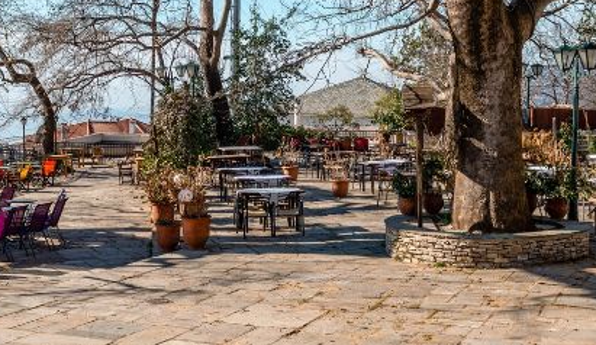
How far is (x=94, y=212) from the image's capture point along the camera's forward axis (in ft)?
64.6

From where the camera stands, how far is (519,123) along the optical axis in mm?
13229

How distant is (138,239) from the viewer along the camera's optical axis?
15.6 m

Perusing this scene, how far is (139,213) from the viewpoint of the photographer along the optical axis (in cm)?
1945

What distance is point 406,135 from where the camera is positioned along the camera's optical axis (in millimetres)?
30991

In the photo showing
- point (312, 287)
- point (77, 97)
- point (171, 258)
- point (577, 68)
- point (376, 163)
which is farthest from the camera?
point (77, 97)

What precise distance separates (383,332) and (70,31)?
15.8 meters

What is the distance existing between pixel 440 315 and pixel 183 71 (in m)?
16.7

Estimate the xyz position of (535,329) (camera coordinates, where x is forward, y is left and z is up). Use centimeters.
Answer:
(909, -217, -143)

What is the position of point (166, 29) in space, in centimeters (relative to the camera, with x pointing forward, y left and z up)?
(2492, 350, 378)

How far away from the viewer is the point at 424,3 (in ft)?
63.9

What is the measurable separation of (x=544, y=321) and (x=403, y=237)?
3.78 m

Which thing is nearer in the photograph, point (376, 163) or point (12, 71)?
point (376, 163)

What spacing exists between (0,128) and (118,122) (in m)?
13.2

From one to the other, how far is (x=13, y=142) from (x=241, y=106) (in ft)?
56.0

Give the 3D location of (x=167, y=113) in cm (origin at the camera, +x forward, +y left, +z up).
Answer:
(2382, 329, 148)

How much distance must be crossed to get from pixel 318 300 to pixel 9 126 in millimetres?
23251

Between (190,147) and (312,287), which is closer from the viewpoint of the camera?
(312,287)

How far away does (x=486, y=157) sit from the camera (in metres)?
13.0

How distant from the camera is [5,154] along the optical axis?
3474cm

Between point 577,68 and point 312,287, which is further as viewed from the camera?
point 577,68

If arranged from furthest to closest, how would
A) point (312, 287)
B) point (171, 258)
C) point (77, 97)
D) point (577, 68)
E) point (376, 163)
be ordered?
point (77, 97)
point (376, 163)
point (577, 68)
point (171, 258)
point (312, 287)

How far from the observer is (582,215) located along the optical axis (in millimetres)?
18500
